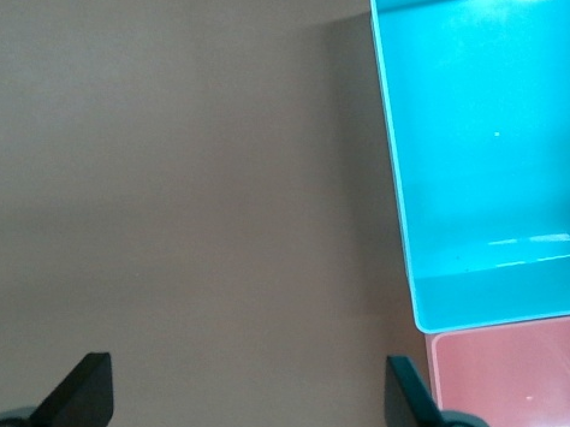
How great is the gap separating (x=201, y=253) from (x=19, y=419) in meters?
0.44

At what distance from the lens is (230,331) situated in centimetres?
57.5

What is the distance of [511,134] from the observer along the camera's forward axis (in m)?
0.49

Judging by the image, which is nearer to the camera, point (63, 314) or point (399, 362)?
point (399, 362)

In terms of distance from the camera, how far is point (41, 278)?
1.883 ft

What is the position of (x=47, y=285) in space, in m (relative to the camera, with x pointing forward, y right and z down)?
(0.576, -0.294, 0.089)

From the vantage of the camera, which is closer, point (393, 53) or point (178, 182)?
point (393, 53)

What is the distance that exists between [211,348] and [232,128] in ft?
0.90

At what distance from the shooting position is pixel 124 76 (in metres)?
0.50

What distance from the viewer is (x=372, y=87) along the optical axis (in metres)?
0.48

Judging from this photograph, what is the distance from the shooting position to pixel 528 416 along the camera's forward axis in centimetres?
57.9

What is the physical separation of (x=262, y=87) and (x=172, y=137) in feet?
0.38

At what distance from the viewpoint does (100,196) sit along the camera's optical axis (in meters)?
0.54

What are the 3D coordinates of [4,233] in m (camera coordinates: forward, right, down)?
(0.561, -0.341, 0.025)

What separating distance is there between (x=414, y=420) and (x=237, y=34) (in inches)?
17.35

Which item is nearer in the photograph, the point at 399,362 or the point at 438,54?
the point at 399,362

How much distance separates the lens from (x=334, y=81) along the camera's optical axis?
1.590ft

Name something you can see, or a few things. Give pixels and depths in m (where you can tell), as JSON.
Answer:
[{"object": "pink bin", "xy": [534, 383], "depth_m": 0.566}, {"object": "blue bin", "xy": [396, 147]}]
